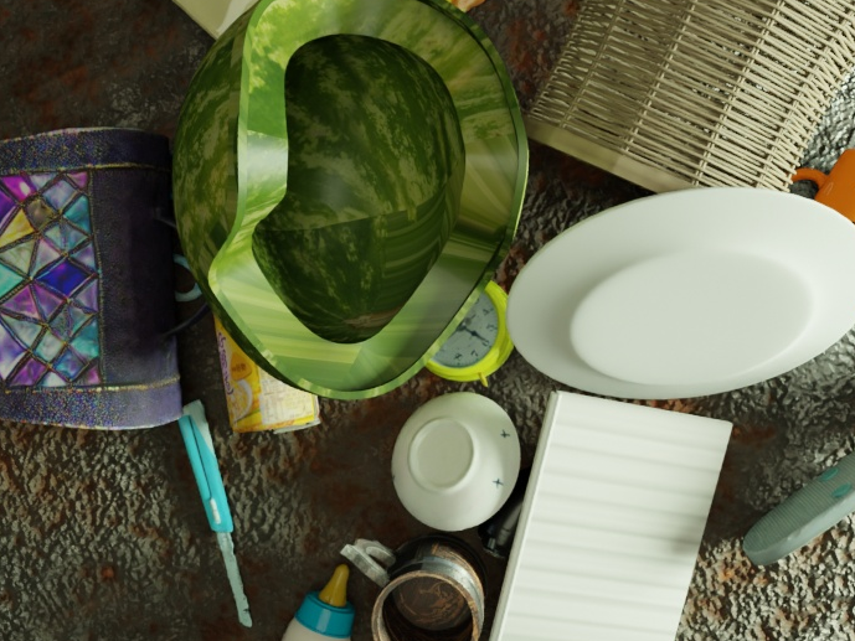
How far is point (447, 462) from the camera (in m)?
0.823
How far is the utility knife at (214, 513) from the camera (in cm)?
87.8
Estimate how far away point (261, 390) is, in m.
0.811
